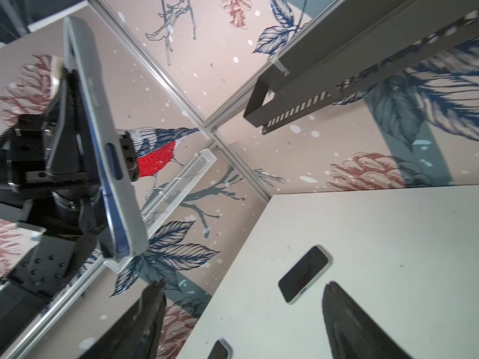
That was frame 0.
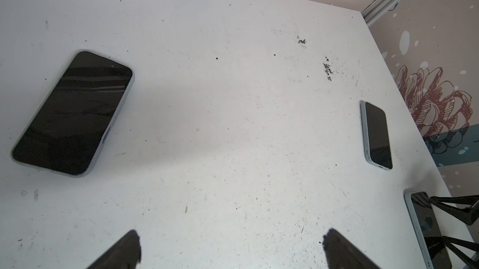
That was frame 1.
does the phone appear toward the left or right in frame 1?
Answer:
Left.
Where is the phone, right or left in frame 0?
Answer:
Right.
